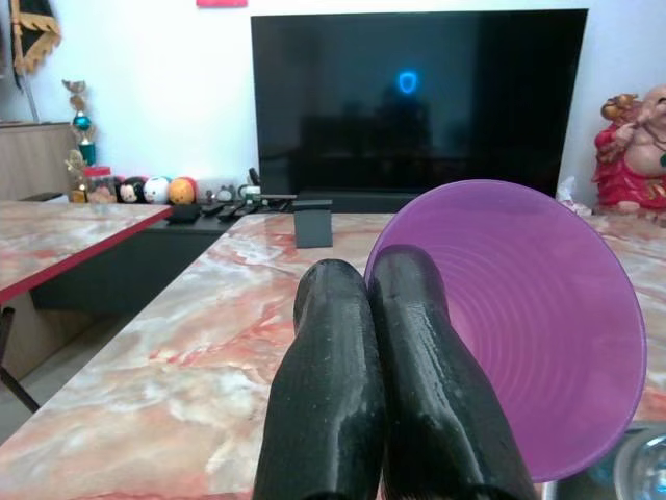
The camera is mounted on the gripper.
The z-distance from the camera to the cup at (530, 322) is 0.139 meters.
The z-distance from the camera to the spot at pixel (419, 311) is 0.077 meters.
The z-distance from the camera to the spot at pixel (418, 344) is 0.068 meters.
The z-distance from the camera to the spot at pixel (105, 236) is 0.841 meters.
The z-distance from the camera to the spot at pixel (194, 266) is 0.670 meters.
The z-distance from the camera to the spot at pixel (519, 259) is 0.136 meters.
